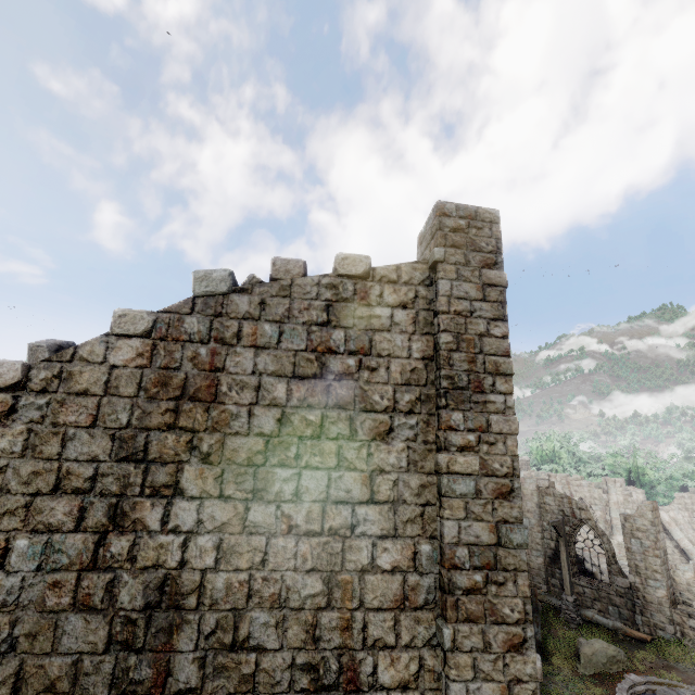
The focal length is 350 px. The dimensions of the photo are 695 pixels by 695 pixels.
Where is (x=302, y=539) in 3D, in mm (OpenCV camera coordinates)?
(-676, 2874, 5211)

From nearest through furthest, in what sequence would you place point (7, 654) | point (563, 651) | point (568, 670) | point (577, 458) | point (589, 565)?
1. point (7, 654)
2. point (568, 670)
3. point (563, 651)
4. point (589, 565)
5. point (577, 458)

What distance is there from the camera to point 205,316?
589 cm

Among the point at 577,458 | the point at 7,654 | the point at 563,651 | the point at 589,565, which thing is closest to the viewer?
the point at 7,654

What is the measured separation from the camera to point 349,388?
588cm

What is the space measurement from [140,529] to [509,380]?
6.18 meters

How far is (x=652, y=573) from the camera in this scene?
16.4m

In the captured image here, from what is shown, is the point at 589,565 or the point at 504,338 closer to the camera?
the point at 504,338

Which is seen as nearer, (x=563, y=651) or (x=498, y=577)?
(x=498, y=577)

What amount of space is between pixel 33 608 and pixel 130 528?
1402 millimetres

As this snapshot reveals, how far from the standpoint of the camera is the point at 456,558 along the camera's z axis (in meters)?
5.14

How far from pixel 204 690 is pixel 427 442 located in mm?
4512

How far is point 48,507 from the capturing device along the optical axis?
4.88 metres

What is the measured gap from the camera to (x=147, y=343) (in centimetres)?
564

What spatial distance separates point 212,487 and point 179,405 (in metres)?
1.35

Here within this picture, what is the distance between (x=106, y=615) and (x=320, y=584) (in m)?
2.88

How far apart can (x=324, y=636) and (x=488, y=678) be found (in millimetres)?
2301

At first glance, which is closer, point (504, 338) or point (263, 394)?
point (263, 394)

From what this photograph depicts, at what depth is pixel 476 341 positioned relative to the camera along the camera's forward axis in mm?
6074

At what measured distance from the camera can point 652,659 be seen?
13.8m

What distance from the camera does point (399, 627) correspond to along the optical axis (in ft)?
16.5

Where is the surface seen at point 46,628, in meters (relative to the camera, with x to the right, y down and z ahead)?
(-3.94, 3.67, 4.54)

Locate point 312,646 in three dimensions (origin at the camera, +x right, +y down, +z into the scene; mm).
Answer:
(-492, 4174, 4848)
